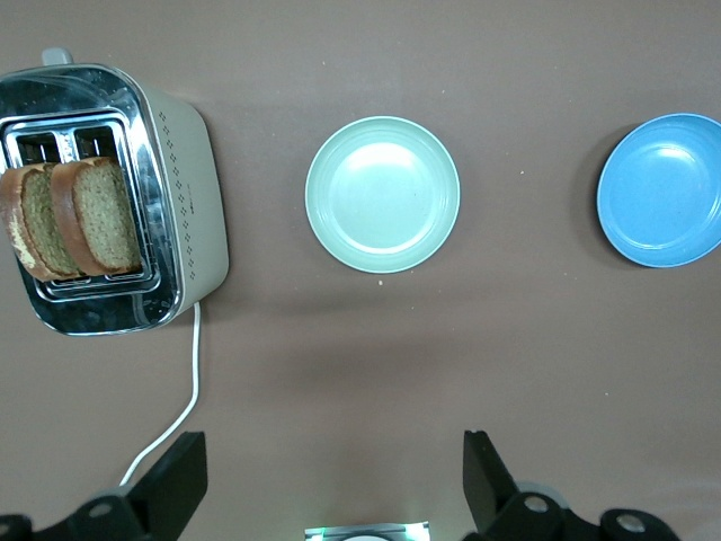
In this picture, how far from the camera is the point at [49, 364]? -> Its depth is about 62.0 centimetres.
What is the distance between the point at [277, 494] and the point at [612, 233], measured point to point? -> They're about 61.4 centimetres apart.
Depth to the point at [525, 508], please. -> The point at [525, 508] sits about 10.3 centimetres away.
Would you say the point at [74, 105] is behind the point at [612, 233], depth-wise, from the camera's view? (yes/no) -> No.
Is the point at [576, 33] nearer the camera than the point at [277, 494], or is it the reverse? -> Should be the point at [576, 33].
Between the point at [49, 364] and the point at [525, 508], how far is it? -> It's about 71.6 centimetres.
